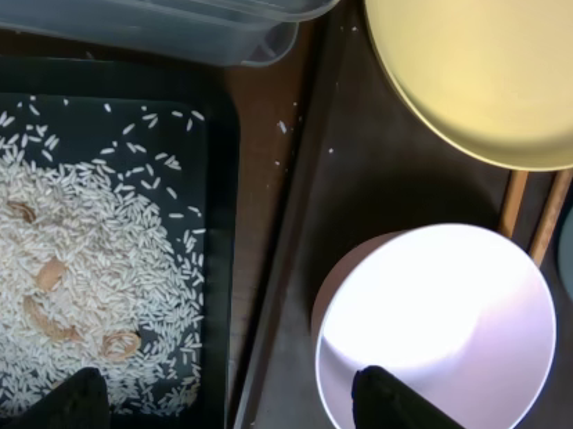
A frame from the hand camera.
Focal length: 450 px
1. Would you say the yellow plate seen at <523, 62> is left or right of the gripper?
Right
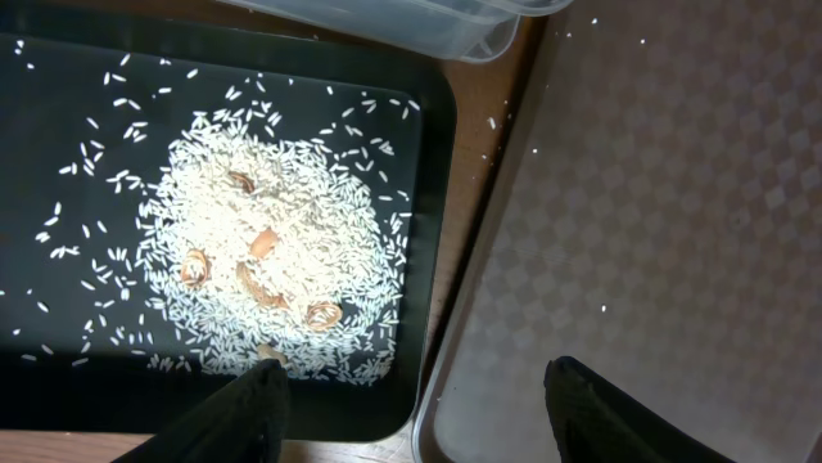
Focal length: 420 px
2. Would you say the black tray seen at <116, 398> is left or right of the gripper?
Left
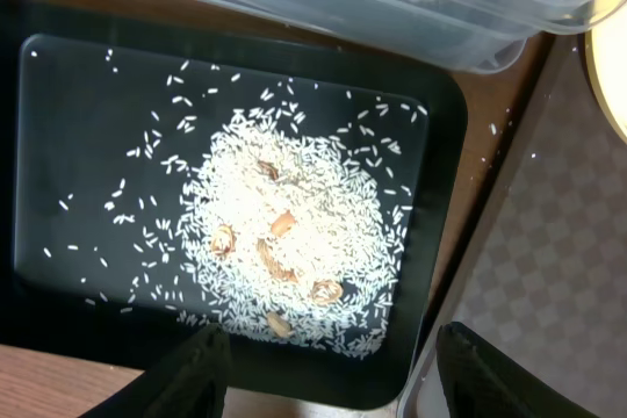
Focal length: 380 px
3. Would you say the black tray seen at <19, 314> is left or right of the gripper?
Left
